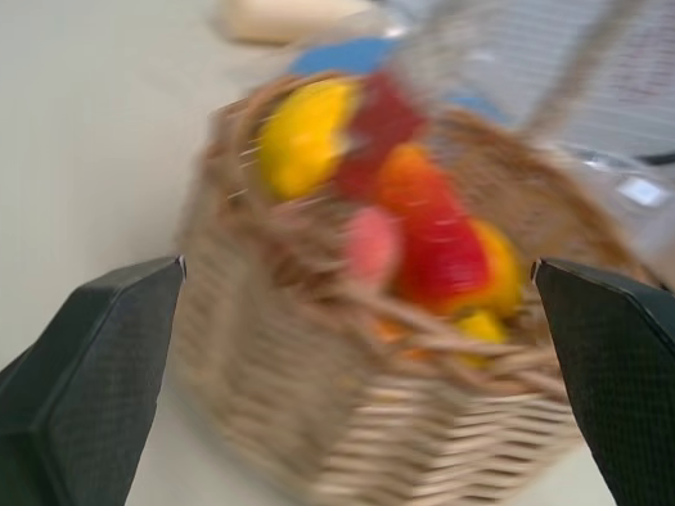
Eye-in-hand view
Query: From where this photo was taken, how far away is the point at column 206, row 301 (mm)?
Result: Somewhere near 185 millimeters.
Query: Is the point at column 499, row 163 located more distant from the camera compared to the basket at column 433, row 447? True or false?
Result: true
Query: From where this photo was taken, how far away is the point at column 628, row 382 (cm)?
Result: That's 7.2 centimeters.
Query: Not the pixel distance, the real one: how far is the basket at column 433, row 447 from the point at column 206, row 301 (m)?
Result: I get 0.093 meters.
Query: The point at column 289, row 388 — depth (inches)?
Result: About 6.6 inches from the camera.
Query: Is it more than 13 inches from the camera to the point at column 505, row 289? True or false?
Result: false
